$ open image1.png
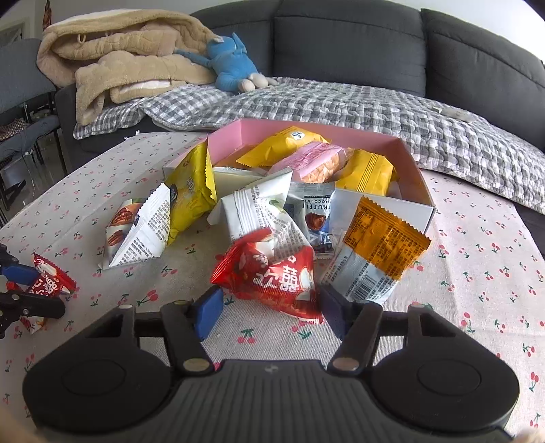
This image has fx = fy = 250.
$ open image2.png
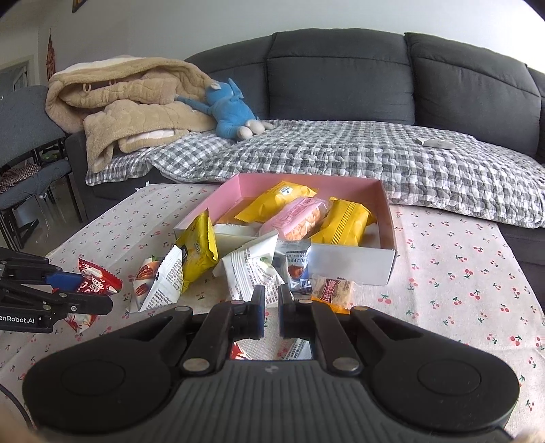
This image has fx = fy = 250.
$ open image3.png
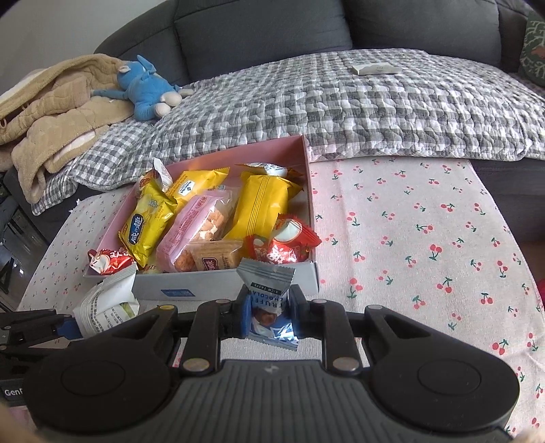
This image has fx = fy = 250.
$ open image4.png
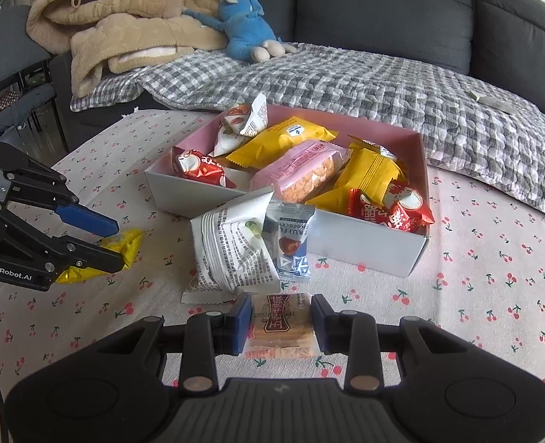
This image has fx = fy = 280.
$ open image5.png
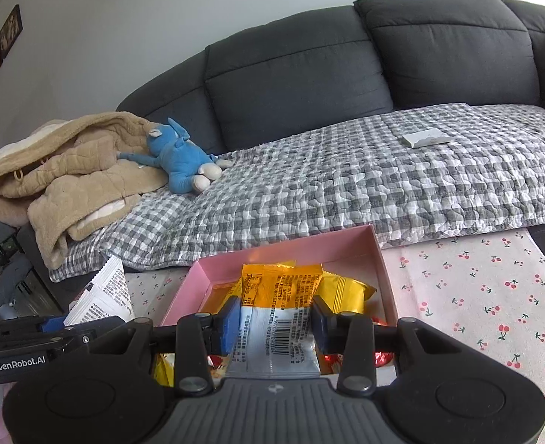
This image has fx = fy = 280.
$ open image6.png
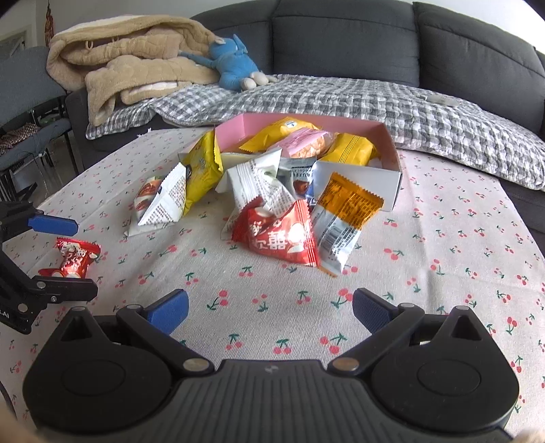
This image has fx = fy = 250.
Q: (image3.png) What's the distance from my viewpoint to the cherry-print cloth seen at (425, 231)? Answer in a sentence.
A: Judging by eye, the cherry-print cloth seen at (425, 231) is 21.6 centimeters from the camera.
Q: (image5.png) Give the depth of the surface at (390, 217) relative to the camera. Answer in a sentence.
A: The z-distance from the camera to the surface at (390, 217) is 34.2 centimeters.
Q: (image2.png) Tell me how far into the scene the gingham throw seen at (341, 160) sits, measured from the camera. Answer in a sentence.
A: Judging by eye, the gingham throw seen at (341, 160) is 44.3 centimeters from the camera.
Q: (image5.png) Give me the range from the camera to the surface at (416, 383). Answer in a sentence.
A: The camera sees the surface at (416, 383) at a depth of 4.8 centimeters.
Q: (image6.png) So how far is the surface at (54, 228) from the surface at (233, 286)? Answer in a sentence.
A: The distance separating the surface at (54, 228) and the surface at (233, 286) is roughly 19.8 centimeters.
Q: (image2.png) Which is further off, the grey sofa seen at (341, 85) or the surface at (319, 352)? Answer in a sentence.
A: Measured from the camera, the farther of the grey sofa seen at (341, 85) and the surface at (319, 352) is the grey sofa seen at (341, 85).
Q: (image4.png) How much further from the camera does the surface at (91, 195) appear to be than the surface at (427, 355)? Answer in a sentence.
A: The depth of the surface at (91, 195) exceeds that of the surface at (427, 355) by 26.0 centimeters.
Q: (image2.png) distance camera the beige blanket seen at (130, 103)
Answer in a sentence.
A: Judging by eye, the beige blanket seen at (130, 103) is 76.3 centimeters from the camera.
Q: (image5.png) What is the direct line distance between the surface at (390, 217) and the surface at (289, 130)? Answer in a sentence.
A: The 3D distance between the surface at (390, 217) and the surface at (289, 130) comes to 55.4 centimeters.
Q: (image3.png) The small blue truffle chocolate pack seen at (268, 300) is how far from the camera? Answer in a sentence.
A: The estimated depth of the small blue truffle chocolate pack seen at (268, 300) from the camera is 12.2 centimeters.
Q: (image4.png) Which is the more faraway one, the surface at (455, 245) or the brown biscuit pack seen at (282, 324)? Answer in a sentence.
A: From the camera's viewpoint, the farther of the surface at (455, 245) and the brown biscuit pack seen at (282, 324) is the surface at (455, 245).
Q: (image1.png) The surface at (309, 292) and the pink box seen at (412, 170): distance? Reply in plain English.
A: Straight-line distance, the surface at (309, 292) to the pink box seen at (412, 170): 20.3 centimeters.
